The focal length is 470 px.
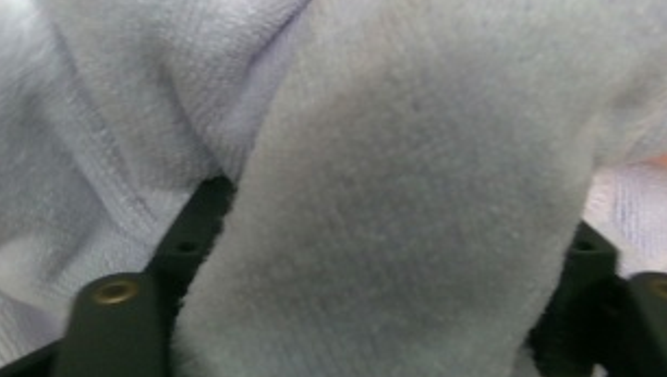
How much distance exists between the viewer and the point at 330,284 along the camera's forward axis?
59 millimetres

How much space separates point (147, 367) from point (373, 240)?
31mm

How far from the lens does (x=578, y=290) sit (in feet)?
0.248

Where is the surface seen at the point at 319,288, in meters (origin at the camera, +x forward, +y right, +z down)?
(0.059, -0.002, 0.012)

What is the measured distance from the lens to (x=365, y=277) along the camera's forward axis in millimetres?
59

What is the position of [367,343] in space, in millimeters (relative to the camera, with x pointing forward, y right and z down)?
(60, 4, 19)

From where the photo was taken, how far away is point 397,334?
61 millimetres

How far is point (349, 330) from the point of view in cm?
6.0

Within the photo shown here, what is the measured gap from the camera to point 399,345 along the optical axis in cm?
6.1

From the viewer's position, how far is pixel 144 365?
56 mm

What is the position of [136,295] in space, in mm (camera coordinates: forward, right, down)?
(68, -29, 15)

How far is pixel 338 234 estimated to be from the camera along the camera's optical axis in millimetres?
58

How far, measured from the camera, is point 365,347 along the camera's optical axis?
0.060 metres
